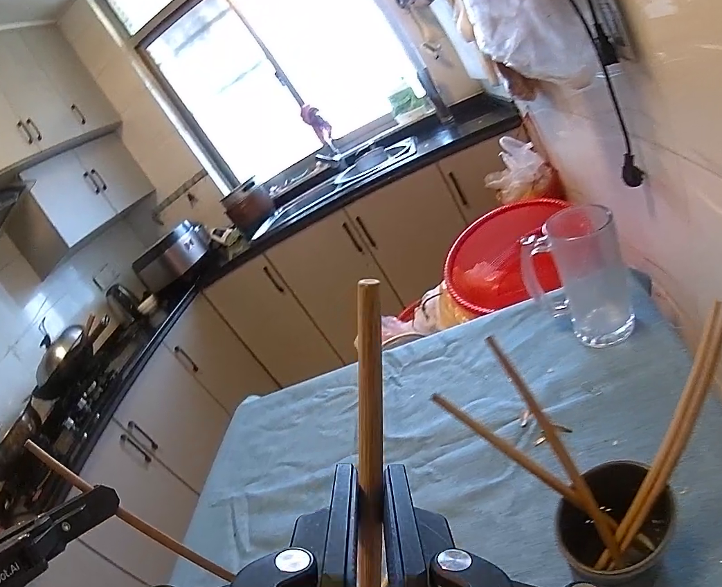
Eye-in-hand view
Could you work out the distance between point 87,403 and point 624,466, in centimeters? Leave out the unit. 145.7
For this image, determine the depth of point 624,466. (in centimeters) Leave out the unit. 22.3
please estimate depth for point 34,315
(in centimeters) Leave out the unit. 143.8
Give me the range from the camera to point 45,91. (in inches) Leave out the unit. 56.0
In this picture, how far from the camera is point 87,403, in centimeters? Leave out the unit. 116.7
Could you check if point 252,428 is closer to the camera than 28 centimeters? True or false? False.
